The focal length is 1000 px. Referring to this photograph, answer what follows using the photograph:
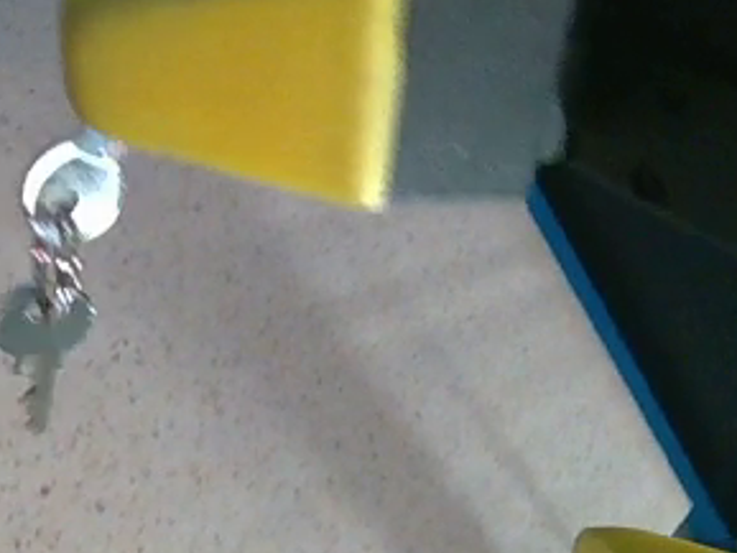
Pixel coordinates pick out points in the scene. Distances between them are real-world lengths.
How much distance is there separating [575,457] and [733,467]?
0.706 ft

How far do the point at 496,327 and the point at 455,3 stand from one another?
578 millimetres

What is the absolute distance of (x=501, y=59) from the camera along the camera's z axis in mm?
125

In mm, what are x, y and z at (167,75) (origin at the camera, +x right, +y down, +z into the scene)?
(-23, -23, 110)

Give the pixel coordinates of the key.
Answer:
(47,335)

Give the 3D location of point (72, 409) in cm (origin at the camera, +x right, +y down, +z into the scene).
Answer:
(-11.3, 5.1, 37.2)

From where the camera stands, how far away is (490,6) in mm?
118

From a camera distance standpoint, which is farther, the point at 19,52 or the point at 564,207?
the point at 564,207

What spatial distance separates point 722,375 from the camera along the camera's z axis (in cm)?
83.1

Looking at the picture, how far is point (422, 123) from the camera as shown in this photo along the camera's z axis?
12.1 cm

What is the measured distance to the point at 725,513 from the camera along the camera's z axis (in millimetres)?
843

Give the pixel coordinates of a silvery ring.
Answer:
(72, 192)

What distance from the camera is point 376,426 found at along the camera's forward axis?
0.52 meters

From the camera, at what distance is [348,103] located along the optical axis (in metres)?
0.11

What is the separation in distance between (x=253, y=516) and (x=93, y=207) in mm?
319

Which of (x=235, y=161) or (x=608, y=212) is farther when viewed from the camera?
(x=608, y=212)

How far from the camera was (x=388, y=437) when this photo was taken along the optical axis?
0.53 meters

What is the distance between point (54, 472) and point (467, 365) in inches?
12.81

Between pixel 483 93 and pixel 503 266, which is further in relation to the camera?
pixel 503 266
